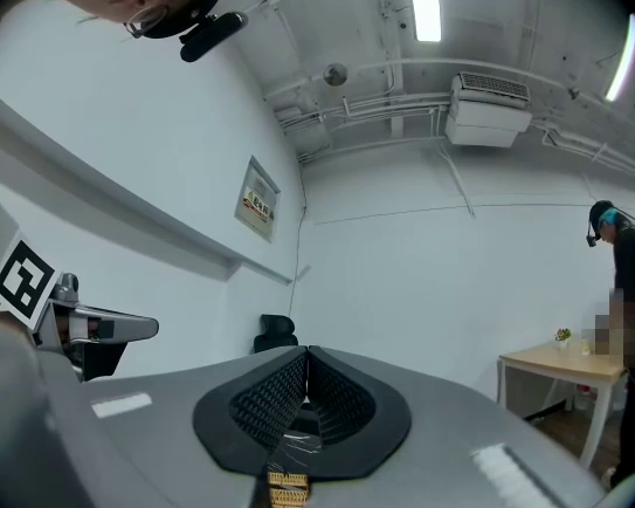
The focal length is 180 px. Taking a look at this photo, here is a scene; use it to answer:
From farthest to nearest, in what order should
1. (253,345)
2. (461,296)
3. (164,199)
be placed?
(461,296) > (253,345) > (164,199)

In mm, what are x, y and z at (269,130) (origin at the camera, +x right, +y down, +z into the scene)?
(-431, -1142, 1404)

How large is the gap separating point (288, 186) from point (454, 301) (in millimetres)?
1806

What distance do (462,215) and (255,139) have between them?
1939 mm

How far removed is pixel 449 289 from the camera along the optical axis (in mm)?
1231

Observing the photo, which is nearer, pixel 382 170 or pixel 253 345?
pixel 253 345

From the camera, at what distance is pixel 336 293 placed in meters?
1.530

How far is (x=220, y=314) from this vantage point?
0.939 metres

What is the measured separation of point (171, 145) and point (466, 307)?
2.110 m

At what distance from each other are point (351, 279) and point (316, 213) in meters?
0.825

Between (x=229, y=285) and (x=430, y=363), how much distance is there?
1.547 metres

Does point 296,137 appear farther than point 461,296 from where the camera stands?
Yes

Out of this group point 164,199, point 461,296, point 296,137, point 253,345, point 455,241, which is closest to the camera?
point 164,199

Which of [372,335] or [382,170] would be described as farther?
[382,170]

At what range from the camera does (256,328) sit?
1.098m

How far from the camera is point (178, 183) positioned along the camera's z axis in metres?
0.612

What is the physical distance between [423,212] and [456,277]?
0.676 metres

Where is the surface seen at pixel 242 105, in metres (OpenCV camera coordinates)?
(-0.550, -1.124, 1.039)

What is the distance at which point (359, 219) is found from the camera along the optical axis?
1724 mm

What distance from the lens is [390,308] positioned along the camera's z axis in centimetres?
133.7

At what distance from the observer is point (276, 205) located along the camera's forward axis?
59.31 inches

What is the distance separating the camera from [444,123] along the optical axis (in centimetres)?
153.4

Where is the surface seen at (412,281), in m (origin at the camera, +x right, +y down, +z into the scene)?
(0.790, 0.224, 1.359)
